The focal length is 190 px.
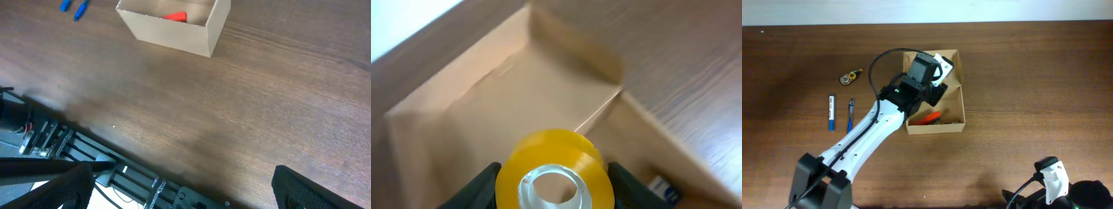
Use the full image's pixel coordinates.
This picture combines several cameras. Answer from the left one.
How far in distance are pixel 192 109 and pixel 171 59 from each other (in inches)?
5.09

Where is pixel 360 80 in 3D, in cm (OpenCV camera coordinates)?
(31.5, -4.2, 33.3)

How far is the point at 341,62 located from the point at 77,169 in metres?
0.445

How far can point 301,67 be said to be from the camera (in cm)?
36.1

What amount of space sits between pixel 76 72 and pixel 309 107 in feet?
1.722

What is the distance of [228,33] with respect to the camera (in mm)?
415

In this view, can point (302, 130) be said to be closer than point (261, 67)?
Yes

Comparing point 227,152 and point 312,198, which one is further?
point 227,152

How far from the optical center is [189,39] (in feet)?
1.240

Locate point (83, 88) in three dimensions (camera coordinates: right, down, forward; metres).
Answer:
(-0.243, -0.037, 0.455)

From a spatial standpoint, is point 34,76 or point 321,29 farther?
point 34,76

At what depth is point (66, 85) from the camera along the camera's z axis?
469 mm

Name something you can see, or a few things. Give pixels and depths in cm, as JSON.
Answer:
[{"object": "container", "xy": [168, 30], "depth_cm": 37.2}]

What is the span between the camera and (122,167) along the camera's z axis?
36.1 centimetres

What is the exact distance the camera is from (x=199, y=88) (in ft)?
1.287

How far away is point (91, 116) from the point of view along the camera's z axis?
1.404 ft

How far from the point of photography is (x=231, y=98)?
0.372 meters

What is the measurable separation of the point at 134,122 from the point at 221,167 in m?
0.197
